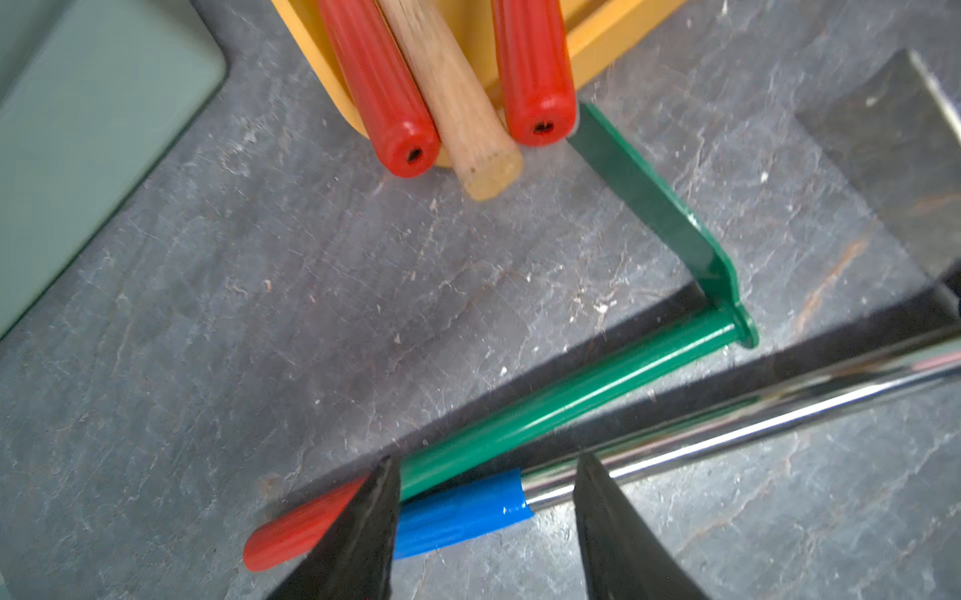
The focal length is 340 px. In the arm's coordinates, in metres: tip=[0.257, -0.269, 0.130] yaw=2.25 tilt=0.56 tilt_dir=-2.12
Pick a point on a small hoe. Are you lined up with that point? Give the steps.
Small hoe: pixel (571, 401)
Going straight down, the gripper lands at: (522, 387)
Offset right in the picture ≈ 0.029 m
Offset up in the picture ≈ -0.001 m
Picture right, in the arm's axes = (cos(yaw), sin(yaw)) = (cos(2.25), sin(2.25)) = (-0.628, 0.778)
Picture up, in the arm's axes = (-sin(yaw), cos(yaw)) = (-0.778, -0.628)
Move = offset right · picture right + offset up · picture up = 0.029 · (-0.628, 0.778) + (-0.001) · (-0.778, -0.628) = (-0.017, 0.023) m
New position = tip + move = (0.257, -0.269) + (-0.017, 0.023) = (0.240, -0.246) m
Length of the move = √((-0.017)² + 0.023²) = 0.029 m
Lined up (within 0.02 m)? 0.029 ≥ 0.02, so no
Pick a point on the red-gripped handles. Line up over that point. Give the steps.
Red-gripped handles: pixel (374, 78)
Going straight down, the gripper lands at: (522, 387)
Offset right in the picture ≈ -0.048 m
Offset up in the picture ≈ 0.130 m
Picture right, in the arm's axes = (cos(yaw), sin(yaw)) = (cos(2.25), sin(2.25)) = (-0.628, 0.778)
Picture up, in the arm's axes = (-sin(yaw), cos(yaw)) = (-0.778, -0.628)
Move = offset right · picture right + offset up · picture up = -0.048 · (-0.628, 0.778) + 0.130 · (-0.778, -0.628) = (-0.071, -0.119) m
New position = tip + move = (0.257, -0.269) + (-0.071, -0.119) = (0.186, -0.388) m
Length of the move = √((-0.071)² + (-0.119)²) = 0.139 m
Lined up before moving (within 0.02 m)? 0.139 ≥ 0.02, so no
